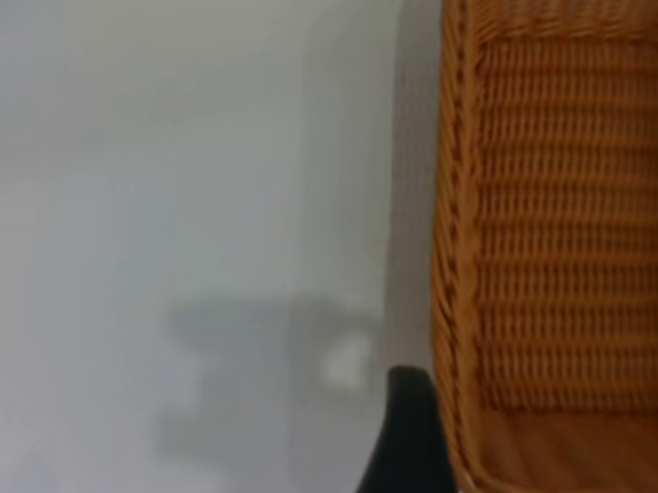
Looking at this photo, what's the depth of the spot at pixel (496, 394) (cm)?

37.7 centimetres

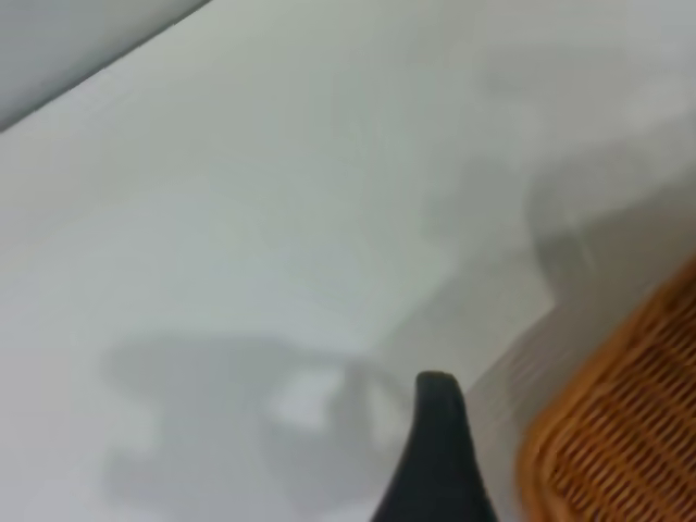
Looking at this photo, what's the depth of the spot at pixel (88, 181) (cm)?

37.3 centimetres

